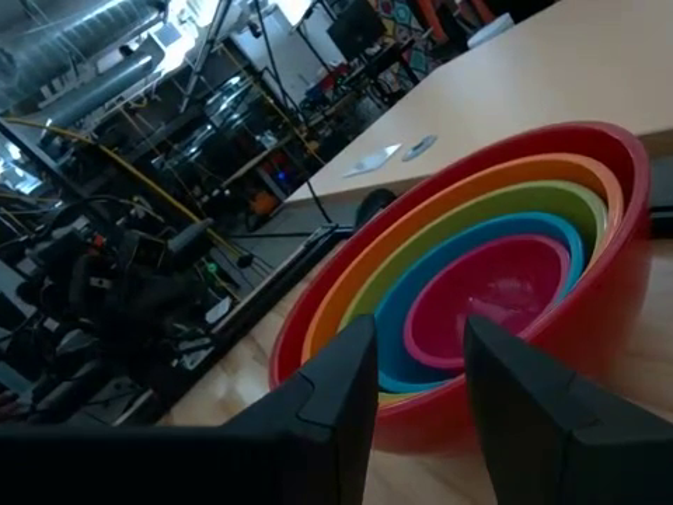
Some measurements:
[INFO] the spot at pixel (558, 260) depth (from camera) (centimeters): 25.8
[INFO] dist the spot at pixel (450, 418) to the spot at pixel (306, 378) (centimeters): 13.2
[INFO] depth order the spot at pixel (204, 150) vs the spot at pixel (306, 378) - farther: spot at pixel (204, 150)
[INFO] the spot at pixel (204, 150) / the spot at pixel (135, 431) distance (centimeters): 524.3
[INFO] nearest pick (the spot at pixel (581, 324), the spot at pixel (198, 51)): spot at pixel (581, 324)
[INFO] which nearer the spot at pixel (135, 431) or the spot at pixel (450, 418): spot at pixel (135, 431)
